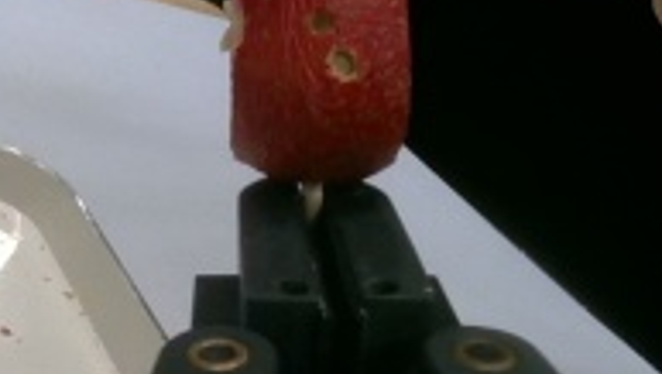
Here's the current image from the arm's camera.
Along the viewing direction, how far away is pixel (32, 176)? Answer in a sentence.
The camera is 24.8 cm from pixel (32, 176).
Looking at this photo, is pixel (60, 15) farther from the camera than pixel (125, 300)? (Y/N)
Y
Please tell me the depth of pixel (169, 97) as seen from the camera. Tell me briefly.
Roughly 40.4 cm from the viewpoint.
Estimate depth: pixel (77, 245). Tell me briefly.
Somewhere near 23.7 cm.
please estimate depth for pixel (478, 262)
Answer in a sentence.
The depth is 44.4 cm.
Depth estimate for pixel (18, 355), please. Tell me briefly.
Around 19.7 cm.
